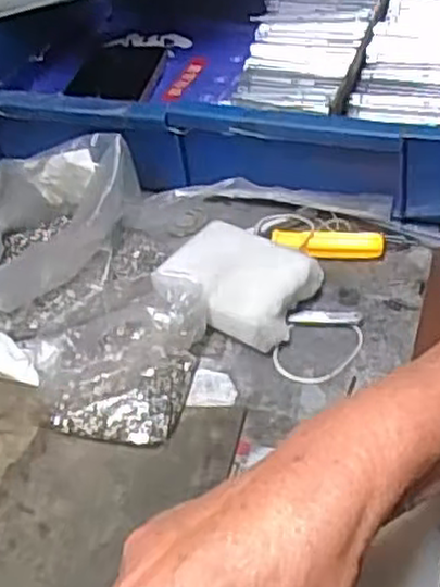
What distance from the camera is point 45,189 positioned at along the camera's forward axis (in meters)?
0.532

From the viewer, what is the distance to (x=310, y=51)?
2.092 ft

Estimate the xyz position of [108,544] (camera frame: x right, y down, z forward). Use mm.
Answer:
(-49, 109, 379)

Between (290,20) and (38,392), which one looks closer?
(38,392)

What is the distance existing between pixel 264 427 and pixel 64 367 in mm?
103

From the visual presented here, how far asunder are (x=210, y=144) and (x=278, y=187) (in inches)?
2.05

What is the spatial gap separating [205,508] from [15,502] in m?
0.158

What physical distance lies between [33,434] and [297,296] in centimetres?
15.5

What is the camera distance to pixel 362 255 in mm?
494

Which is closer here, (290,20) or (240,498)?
(240,498)

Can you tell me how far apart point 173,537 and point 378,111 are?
1.039 feet

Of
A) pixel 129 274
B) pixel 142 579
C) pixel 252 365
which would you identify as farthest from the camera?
pixel 129 274

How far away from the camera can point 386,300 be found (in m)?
0.468

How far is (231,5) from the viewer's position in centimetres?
68.9

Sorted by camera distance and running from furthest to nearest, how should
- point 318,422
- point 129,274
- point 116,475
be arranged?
point 129,274, point 116,475, point 318,422

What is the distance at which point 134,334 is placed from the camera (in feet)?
1.501

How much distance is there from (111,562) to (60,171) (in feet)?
0.813

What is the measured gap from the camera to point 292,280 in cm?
46.1

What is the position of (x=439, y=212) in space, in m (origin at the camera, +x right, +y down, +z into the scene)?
(0.138, -0.051, 0.504)

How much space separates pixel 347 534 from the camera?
260 millimetres

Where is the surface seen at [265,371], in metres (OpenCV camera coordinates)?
(0.025, 0.041, 0.442)

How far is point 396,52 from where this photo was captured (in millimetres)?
540
